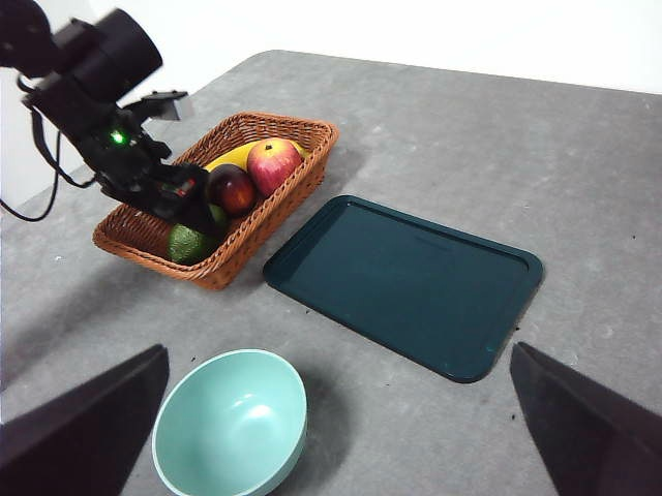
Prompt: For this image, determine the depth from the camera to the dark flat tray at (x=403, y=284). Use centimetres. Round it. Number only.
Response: 48

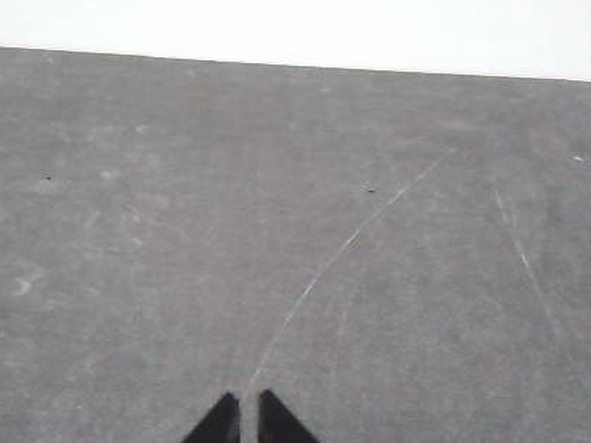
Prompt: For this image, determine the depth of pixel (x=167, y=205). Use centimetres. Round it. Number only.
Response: 43

